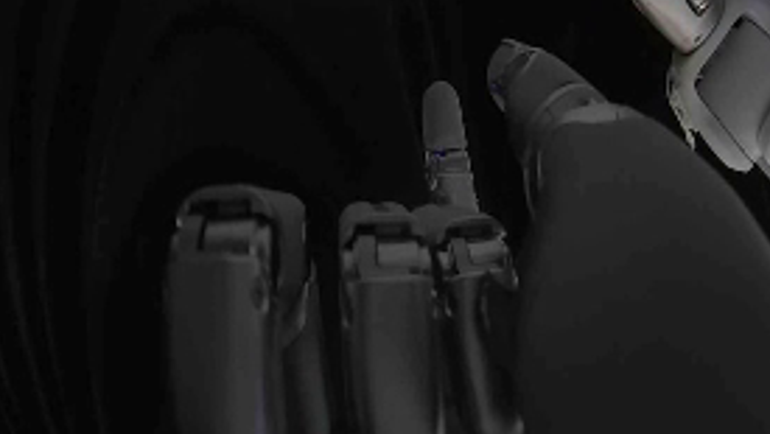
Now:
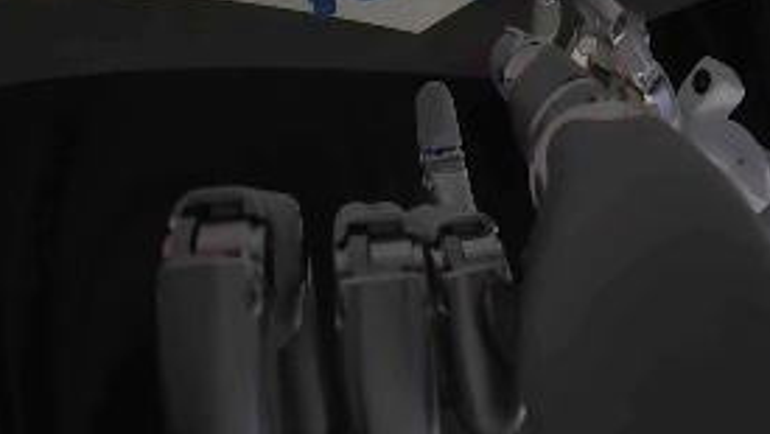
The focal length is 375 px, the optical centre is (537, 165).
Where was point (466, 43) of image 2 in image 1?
out of view
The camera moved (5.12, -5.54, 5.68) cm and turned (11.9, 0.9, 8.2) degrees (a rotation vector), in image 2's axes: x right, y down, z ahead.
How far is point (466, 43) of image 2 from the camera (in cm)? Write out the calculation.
In image 1: out of view, so can't triangulate
Estimated depth ≈ 49.3 cm
